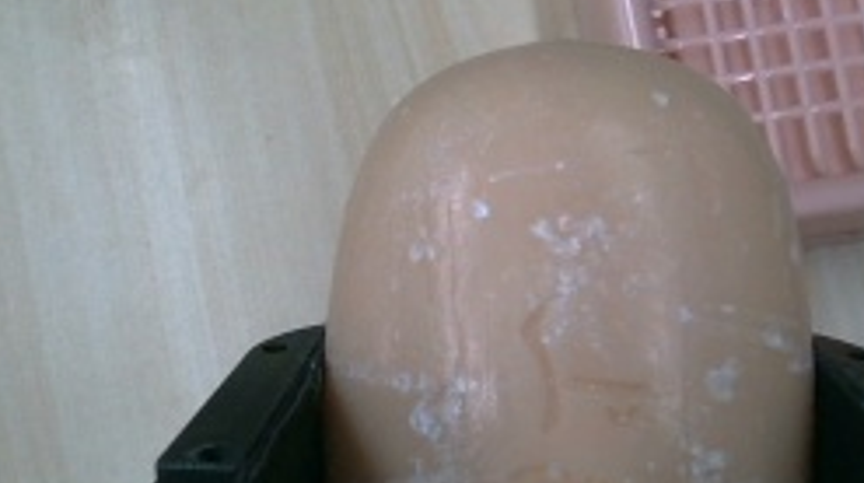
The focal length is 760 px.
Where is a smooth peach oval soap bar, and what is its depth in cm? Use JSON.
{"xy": [568, 418], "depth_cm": 7.4}
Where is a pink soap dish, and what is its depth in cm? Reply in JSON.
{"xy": [844, 8], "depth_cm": 17.0}
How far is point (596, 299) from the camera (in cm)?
7.5
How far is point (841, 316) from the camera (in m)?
0.179
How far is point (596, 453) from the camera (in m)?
0.073
